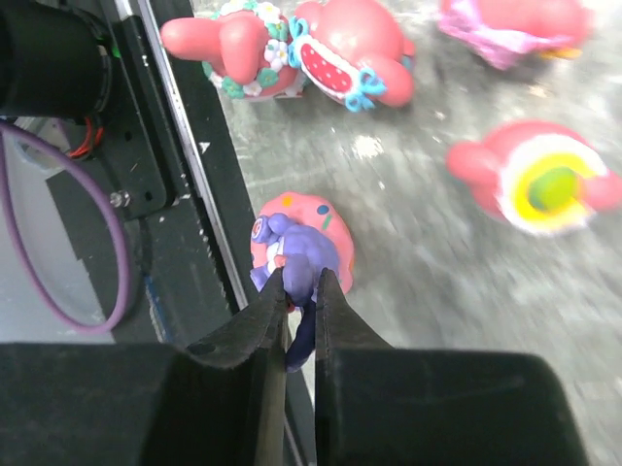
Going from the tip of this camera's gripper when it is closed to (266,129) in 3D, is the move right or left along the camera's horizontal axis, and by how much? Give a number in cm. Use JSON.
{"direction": "left", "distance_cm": 2.4}

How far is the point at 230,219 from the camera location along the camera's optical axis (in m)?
0.244

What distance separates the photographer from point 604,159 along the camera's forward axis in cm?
16.4

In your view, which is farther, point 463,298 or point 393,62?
point 463,298

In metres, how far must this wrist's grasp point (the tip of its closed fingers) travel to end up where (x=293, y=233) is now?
0.022

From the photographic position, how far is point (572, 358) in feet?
0.612

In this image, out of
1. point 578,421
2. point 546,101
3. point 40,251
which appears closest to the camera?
point 546,101

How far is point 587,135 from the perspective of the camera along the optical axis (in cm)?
16.4

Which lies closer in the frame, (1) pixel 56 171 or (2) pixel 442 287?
(2) pixel 442 287

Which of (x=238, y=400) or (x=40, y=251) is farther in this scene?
(x=40, y=251)

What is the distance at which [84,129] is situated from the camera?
258 mm

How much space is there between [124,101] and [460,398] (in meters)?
0.266

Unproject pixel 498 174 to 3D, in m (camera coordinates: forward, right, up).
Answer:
(0.130, 0.062, 0.019)

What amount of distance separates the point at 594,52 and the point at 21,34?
0.263 metres

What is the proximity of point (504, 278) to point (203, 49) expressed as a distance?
17.2cm

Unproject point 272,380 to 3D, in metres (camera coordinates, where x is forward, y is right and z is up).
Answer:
(0.068, -0.008, -0.027)

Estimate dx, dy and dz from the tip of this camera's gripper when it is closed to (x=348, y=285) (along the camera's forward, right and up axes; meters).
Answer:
(0.038, 0.020, -0.008)

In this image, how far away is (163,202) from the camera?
24.7 cm

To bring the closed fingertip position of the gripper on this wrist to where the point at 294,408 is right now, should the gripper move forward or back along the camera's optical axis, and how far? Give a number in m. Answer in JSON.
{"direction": "back", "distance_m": 0.096}

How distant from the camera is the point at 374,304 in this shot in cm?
21.9

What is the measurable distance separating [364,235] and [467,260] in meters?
0.055

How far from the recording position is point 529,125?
5.33 inches

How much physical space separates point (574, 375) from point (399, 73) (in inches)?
6.65

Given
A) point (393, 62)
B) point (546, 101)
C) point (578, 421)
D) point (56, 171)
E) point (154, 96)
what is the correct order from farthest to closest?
point (56, 171) → point (154, 96) → point (578, 421) → point (546, 101) → point (393, 62)

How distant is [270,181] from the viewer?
0.226 metres

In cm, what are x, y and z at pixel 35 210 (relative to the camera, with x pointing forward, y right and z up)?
(30.3, -22.6, 1.7)

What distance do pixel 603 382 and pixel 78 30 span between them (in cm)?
33.6
